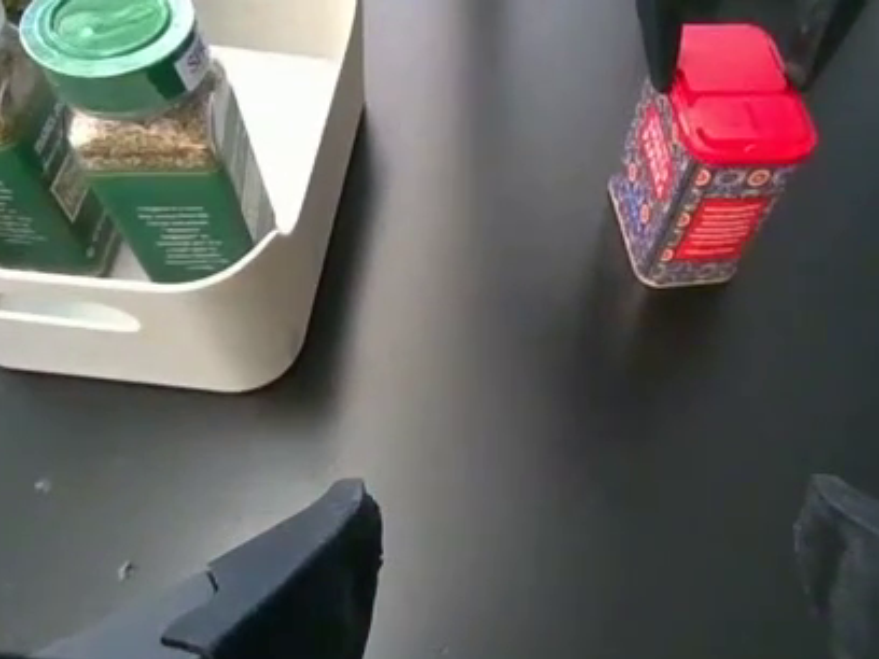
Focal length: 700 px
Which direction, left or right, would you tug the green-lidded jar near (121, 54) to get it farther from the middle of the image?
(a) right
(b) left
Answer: b
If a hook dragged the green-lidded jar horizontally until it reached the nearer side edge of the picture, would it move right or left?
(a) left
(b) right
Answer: a
